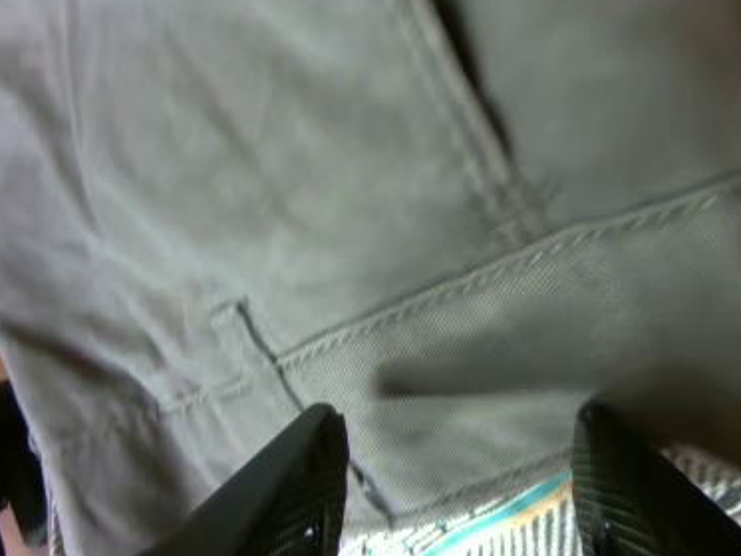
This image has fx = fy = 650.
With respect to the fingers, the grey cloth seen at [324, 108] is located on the left.
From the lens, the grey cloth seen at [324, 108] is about 13.4 cm away.
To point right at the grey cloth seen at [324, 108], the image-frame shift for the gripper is up.
